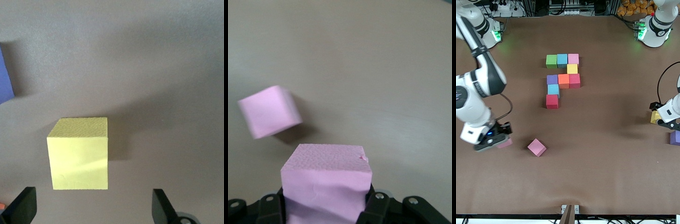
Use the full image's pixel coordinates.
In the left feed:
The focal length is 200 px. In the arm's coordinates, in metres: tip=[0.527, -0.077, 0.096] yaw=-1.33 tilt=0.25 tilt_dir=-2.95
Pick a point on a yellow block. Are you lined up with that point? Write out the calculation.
Yellow block: pixel (79, 155)
Where the gripper would land: (97, 170)
Error right in the picture ≈ -0.019 m
Error up in the picture ≈ 0.017 m
Picture right, in the arm's axes = (cos(yaw), sin(yaw)) = (cos(-1.33), sin(-1.33)) = (0.238, -0.971)
Picture up, in the arm's axes = (-sin(yaw), cos(yaw)) = (0.971, 0.238)
Move = error right · picture right + error up · picture up = -0.019 · (0.238, -0.971) + 0.017 · (0.971, 0.238) = (0.012, 0.022) m
Goal = tip + move = (0.527, -0.077) + (0.012, 0.022) = (0.539, -0.055) m
Distance to move = √(0.012² + 0.022²) = 0.025 m
Lined up (within 0.02 m)? 0.025 ≥ 0.02, so no
